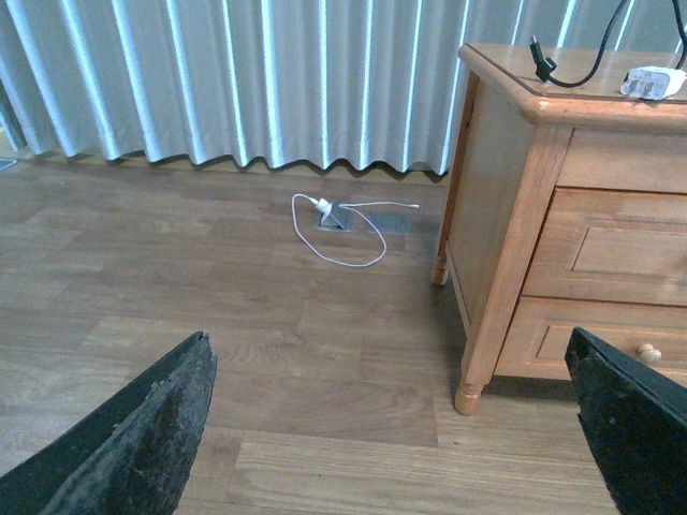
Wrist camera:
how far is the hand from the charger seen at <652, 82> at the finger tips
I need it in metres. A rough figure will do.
About 0.43 m from the charger seen at <652, 82>.
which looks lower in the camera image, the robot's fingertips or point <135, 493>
Point <135, 493> is lower in the camera image.
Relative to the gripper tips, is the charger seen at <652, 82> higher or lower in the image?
In the image, the charger seen at <652, 82> appears higher than the gripper tips.
